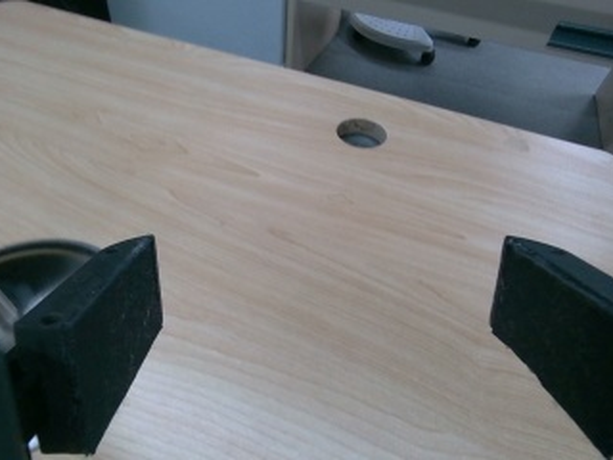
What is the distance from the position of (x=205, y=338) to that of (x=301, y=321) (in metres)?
0.061

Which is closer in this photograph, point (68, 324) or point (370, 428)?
point (68, 324)

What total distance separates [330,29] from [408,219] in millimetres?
1718

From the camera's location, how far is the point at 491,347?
0.267 m

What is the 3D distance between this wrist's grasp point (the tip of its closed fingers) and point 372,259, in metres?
0.201

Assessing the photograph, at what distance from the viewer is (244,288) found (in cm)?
28.2

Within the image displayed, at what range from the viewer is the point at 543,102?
165.0 cm

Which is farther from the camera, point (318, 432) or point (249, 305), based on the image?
point (249, 305)

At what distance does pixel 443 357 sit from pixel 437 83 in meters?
1.639

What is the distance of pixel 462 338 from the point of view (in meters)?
0.271

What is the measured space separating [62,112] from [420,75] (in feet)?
5.190

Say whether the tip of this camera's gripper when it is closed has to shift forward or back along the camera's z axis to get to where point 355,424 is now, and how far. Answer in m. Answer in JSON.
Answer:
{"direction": "forward", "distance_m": 0.116}

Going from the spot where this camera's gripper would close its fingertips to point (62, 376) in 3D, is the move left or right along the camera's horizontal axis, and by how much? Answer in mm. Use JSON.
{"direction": "left", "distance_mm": 42}

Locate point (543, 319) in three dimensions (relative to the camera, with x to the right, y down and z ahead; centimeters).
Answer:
(4.7, 1.8, 8.4)

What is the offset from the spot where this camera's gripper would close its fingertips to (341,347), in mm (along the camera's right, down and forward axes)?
(17, 66, 146)

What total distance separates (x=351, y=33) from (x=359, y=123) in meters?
1.728

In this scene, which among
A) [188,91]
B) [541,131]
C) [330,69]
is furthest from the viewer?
[330,69]

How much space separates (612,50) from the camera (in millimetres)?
1143

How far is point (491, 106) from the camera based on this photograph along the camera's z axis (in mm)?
1599

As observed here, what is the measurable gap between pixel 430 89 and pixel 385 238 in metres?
1.505

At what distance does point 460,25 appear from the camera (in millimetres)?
1249

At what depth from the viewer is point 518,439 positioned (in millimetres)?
231

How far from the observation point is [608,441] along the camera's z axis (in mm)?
71

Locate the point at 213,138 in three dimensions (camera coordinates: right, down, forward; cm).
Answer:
(-8.8, -8.6, 39.2)

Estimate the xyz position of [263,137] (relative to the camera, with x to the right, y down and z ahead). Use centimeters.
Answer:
(-4.2, -8.9, 39.9)

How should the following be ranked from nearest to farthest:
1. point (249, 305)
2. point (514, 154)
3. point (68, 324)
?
1. point (68, 324)
2. point (249, 305)
3. point (514, 154)

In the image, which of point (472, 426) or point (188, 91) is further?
point (188, 91)
